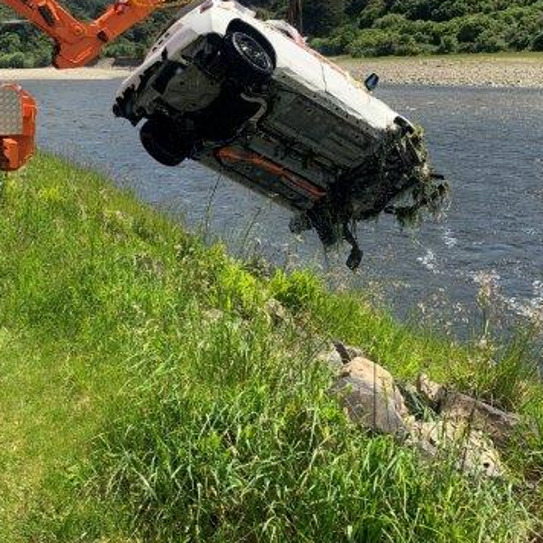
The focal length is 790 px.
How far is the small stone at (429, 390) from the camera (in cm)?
617.6
